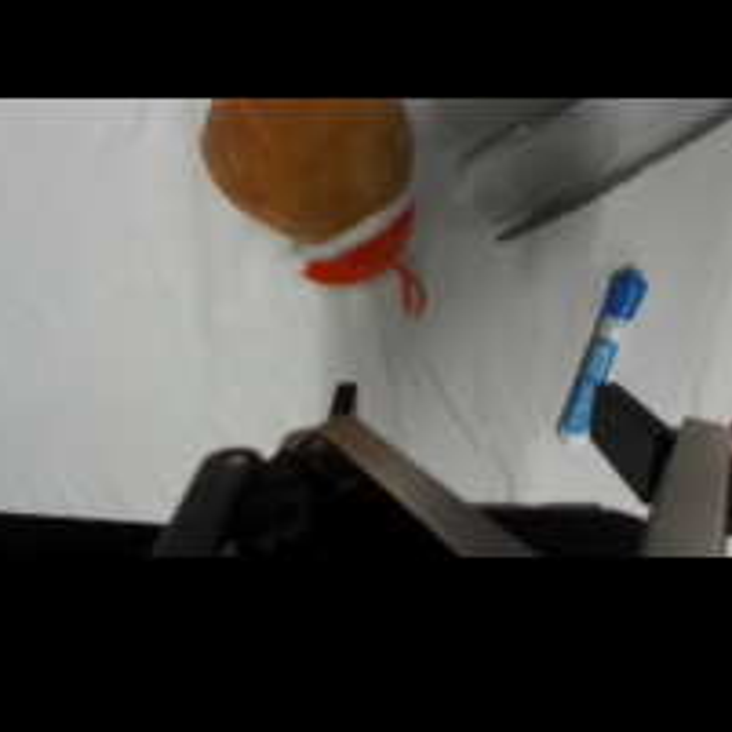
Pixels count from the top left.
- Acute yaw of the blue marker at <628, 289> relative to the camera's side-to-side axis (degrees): 80
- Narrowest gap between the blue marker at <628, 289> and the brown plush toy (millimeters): 112
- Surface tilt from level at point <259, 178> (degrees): 17
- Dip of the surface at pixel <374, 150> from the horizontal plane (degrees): 40
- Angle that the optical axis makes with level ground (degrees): 65
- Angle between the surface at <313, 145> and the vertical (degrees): 75
